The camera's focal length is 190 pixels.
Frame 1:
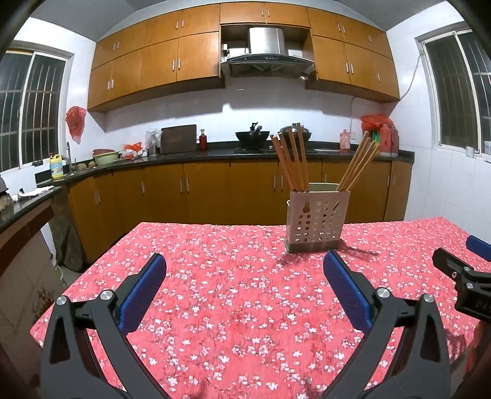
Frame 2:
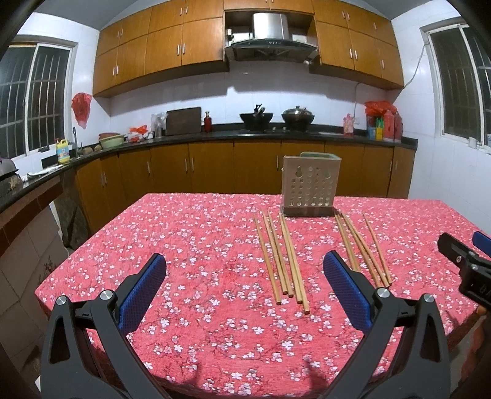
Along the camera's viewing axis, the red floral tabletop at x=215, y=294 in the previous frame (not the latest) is 0.29 m out.
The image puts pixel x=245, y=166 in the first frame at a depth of 1.47 m.
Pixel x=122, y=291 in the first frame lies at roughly 0.07 m from the camera.
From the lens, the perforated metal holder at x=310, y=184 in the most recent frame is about 0.41 m away.
